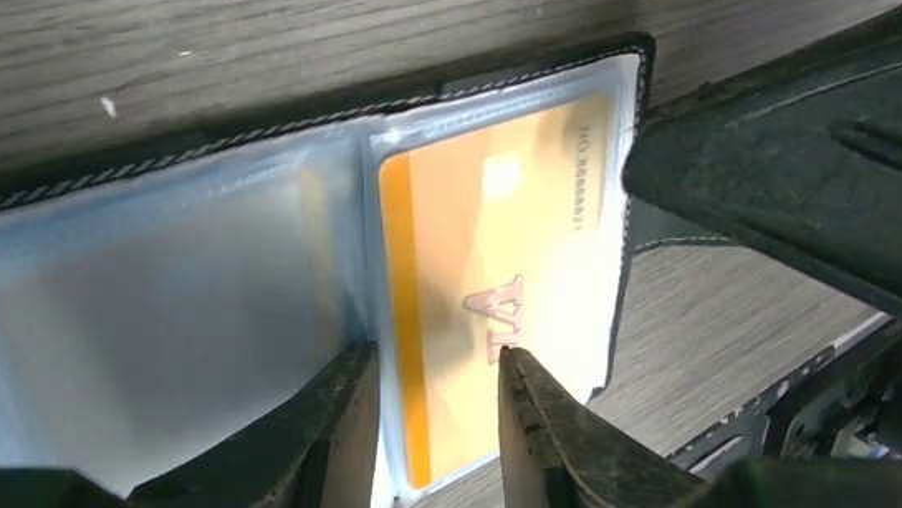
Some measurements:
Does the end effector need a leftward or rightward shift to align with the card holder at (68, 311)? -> Left
